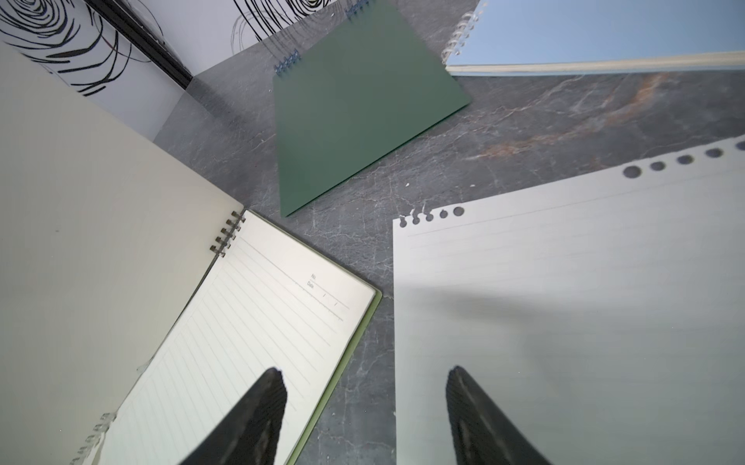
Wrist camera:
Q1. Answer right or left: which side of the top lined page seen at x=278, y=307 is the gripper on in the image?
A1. Right.

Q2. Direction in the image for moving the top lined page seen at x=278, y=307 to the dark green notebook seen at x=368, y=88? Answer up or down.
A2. Up.

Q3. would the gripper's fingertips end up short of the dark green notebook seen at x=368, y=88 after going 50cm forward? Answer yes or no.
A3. No.

